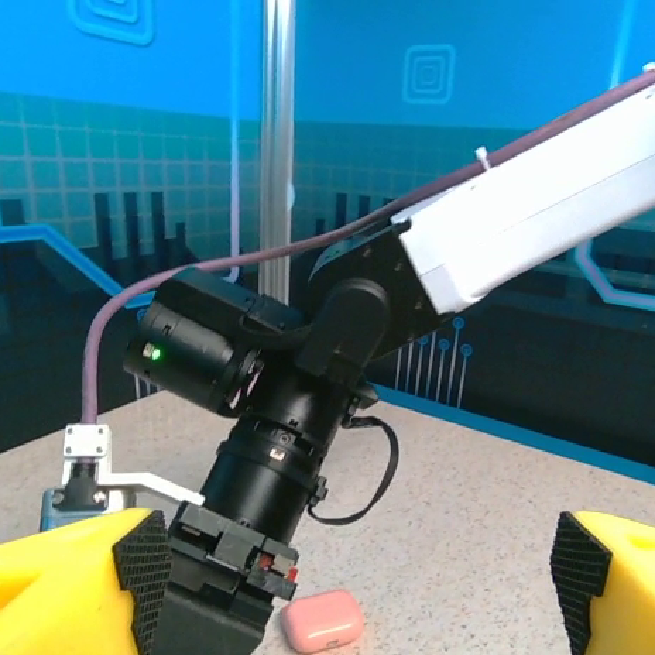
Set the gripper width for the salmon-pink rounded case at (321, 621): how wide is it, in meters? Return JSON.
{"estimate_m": 0.04}
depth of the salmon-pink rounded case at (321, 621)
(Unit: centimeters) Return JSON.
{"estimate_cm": 41}
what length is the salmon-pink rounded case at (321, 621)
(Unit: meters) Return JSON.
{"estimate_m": 0.06}
